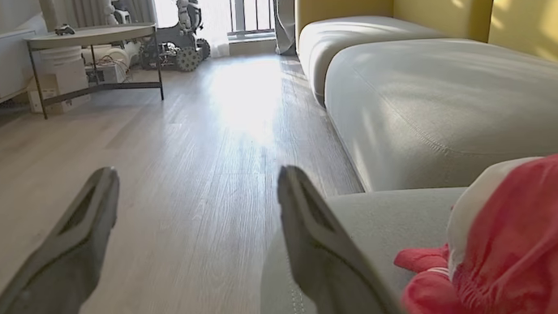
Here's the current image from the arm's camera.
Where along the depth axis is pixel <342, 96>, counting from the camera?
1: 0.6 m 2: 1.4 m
2: 1.4 m

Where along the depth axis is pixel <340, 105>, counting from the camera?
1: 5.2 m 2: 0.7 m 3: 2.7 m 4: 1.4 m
4: 1.4 m

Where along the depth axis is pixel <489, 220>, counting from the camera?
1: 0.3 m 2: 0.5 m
1: 0.3 m

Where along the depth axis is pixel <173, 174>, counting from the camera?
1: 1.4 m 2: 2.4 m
1: 1.4 m

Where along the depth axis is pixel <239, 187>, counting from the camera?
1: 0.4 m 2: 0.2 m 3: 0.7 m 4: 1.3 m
4: 1.3 m

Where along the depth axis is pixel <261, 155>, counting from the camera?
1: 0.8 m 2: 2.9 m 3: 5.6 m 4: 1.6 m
4: 1.6 m

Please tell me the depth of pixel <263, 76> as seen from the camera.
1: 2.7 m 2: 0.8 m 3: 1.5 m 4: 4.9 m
1: 2.7 m

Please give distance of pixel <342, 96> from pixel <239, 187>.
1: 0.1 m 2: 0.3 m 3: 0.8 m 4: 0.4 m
4: 0.4 m

